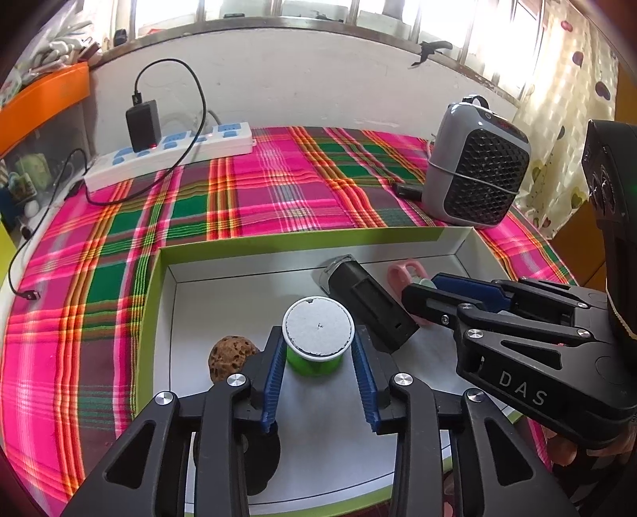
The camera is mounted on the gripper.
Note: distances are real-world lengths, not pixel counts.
<question>I'd like to know the distance between pixel (215, 350) and pixel (150, 127).</question>
<answer>Pixel (215, 350) and pixel (150, 127) are 30.3cm apart.</answer>
<question>distance camera pixel (450, 127)</question>
<answer>The camera sees pixel (450, 127) at a depth of 16.9cm.</answer>
<question>What's the range from the camera to pixel (150, 127)?</question>
<answer>The estimated depth of pixel (150, 127) from the camera is 22.2cm.</answer>
<question>what is distance of pixel (121, 203) to the camera</question>
<answer>In camera coordinates, pixel (121, 203) has a depth of 20.4cm.</answer>
<question>Guess how far pixel (301, 475) is from the lens.</question>
<answer>Pixel (301, 475) has a depth from the camera of 9.0cm.</answer>
<question>So how far away from us is pixel (249, 381) in this picture?</question>
<answer>Seen from the camera, pixel (249, 381) lies at a depth of 7.7cm.</answer>
<question>Estimate, in the real 3D scene, the distance from pixel (334, 210) to pixel (249, 381).</question>
<answer>Straight-line distance, pixel (334, 210) to pixel (249, 381): 17.9cm.</answer>
